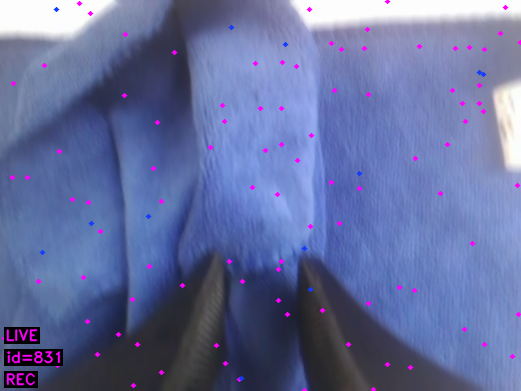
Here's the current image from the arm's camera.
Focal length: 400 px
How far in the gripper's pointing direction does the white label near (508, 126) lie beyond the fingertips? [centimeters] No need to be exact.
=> About 3 cm.
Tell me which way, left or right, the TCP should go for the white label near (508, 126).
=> Right.
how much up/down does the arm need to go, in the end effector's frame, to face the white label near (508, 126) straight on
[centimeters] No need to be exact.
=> Up 4 cm.
